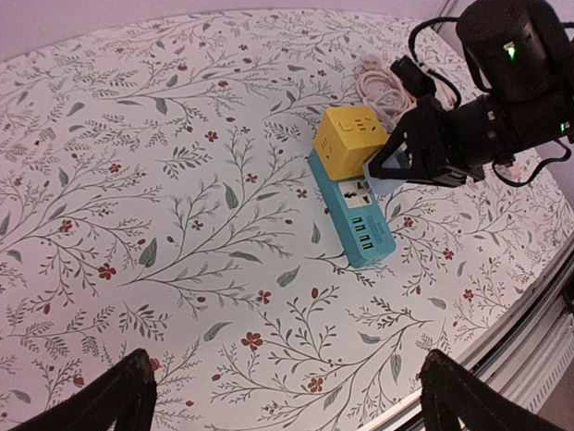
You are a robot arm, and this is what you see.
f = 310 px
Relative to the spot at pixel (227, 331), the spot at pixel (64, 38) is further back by 0.126 meters.
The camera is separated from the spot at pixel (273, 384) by 0.273 meters.
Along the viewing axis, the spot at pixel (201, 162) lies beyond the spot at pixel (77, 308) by 0.107 meters.
